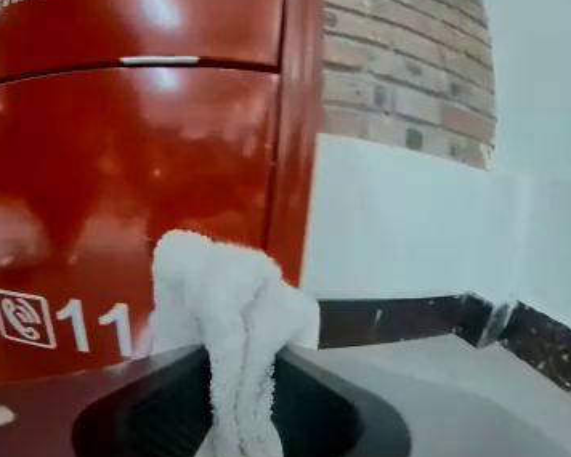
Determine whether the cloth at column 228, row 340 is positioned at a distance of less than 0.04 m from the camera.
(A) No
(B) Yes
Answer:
A
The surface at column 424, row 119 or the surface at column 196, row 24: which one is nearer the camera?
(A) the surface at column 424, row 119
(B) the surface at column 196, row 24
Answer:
B
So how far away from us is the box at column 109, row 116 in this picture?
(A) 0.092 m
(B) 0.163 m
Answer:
A
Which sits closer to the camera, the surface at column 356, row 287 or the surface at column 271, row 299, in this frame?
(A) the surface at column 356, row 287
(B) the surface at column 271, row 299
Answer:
B
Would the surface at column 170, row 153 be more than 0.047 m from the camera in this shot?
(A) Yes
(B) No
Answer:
A
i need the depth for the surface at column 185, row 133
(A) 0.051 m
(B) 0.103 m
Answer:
B
